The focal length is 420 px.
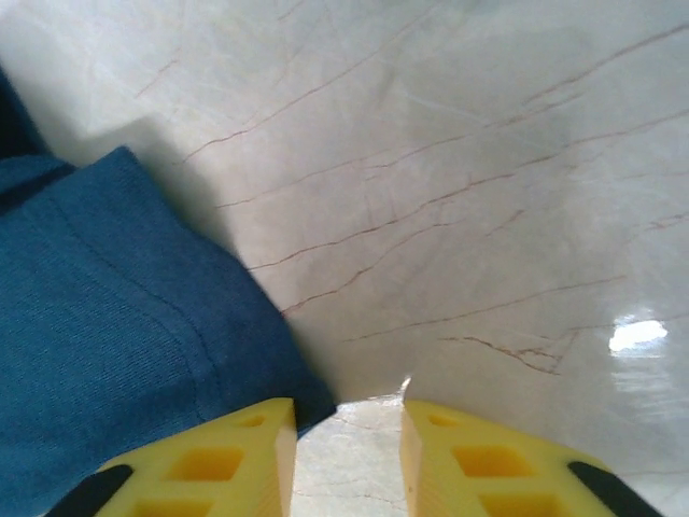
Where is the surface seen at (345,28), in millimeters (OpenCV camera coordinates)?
(1, -39, 70)

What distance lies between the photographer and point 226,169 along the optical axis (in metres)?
0.085

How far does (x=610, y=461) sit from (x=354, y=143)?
7.8cm

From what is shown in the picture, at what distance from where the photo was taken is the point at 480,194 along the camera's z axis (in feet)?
0.237

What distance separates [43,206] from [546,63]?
0.327 feet

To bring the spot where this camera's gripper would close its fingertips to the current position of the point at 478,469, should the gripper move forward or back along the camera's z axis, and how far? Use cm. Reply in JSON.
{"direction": "back", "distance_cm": 2.1}

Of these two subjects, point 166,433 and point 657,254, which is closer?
point 657,254

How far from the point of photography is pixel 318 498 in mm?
107

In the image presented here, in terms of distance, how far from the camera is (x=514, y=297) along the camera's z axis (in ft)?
0.250

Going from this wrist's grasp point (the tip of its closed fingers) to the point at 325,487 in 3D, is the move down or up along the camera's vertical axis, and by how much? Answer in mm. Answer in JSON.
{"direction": "down", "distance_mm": 22}

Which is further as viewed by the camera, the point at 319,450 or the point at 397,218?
the point at 319,450

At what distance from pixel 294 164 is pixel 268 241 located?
17mm

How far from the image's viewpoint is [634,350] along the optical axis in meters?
0.073

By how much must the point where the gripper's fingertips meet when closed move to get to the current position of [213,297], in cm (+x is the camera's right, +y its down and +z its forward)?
(-2.9, -2.7, 0.1)

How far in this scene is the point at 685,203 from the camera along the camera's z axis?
6.4 cm

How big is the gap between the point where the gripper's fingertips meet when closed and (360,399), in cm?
0.5

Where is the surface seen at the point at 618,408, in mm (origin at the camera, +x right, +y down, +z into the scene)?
(51, 27, 77)

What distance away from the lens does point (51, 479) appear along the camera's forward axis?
0.385 ft

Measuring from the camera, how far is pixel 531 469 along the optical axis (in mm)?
62

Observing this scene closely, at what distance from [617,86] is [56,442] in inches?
5.83

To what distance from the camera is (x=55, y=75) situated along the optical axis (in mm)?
90

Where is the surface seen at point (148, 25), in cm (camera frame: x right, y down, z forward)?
(-3.7, -4.5, 8.0)

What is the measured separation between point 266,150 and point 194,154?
0.054ft
